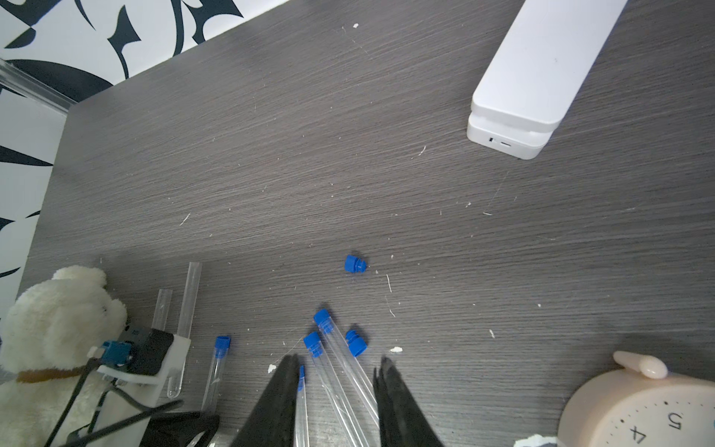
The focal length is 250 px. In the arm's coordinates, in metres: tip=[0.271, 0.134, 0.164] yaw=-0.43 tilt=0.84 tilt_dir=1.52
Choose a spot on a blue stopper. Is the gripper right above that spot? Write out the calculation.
Blue stopper: at (356, 266)
Spot straight below the gripper: (410, 333)
Gap right in the picture: about -0.048 m
Gap up in the picture: about 0.059 m
Picture right, in the arm's axes = (cos(yaw), sin(yaw)) = (cos(-0.43), sin(-0.43)) = (0.909, -0.417)
Picture up, in the arm's axes = (-sin(yaw), cos(yaw)) = (0.417, 0.909)
Move = gap right * picture right + gap up * picture up = -0.048 * (0.909, -0.417) + 0.059 * (0.417, 0.909) = (-0.019, 0.074) m
Goal = tip + move = (0.271, 0.134) + (-0.019, 0.074) = (0.252, 0.208) m
Distance to move = sqrt((-0.019)^2 + 0.074^2) = 0.076 m
Lined up (within 0.02 m)? 0.076 >= 0.02, so no
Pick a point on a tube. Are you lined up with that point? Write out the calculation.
Tube: at (336, 399)
Spot straight below the gripper: (410, 333)
Gap right in the picture: about -0.073 m
Gap up in the picture: about -0.057 m
Picture right, in the arm's axes = (cos(yaw), sin(yaw)) = (cos(-0.43), sin(-0.43)) = (0.909, -0.417)
Picture up, in the arm's axes = (-sin(yaw), cos(yaw)) = (0.417, 0.909)
Move = gap right * picture right + gap up * picture up = -0.073 * (0.909, -0.417) + (-0.057) * (0.417, 0.909) = (-0.090, -0.021) m
Goal = tip + move = (0.271, 0.134) + (-0.090, -0.021) = (0.181, 0.113) m
Distance to move = sqrt((-0.090)^2 + (-0.021)^2) = 0.092 m
Lined up (within 0.02 m)? 0.092 >= 0.02, so no
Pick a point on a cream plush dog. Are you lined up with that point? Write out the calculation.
Cream plush dog: at (65, 315)
Spot straight below the gripper: (410, 333)
Gap right in the picture: about -0.364 m
Gap up in the picture: about 0.012 m
Picture right, in the arm's axes = (cos(yaw), sin(yaw)) = (cos(-0.43), sin(-0.43)) = (0.909, -0.417)
Picture up, in the arm's axes = (-sin(yaw), cos(yaw)) = (0.417, 0.909)
Move = gap right * picture right + gap up * picture up = -0.364 * (0.909, -0.417) + 0.012 * (0.417, 0.909) = (-0.326, 0.163) m
Goal = tip + move = (0.271, 0.134) + (-0.326, 0.163) = (-0.055, 0.297) m
Distance to move = sqrt((-0.326)^2 + 0.163^2) = 0.364 m
Lined up (within 0.02 m)? 0.364 >= 0.02, so no
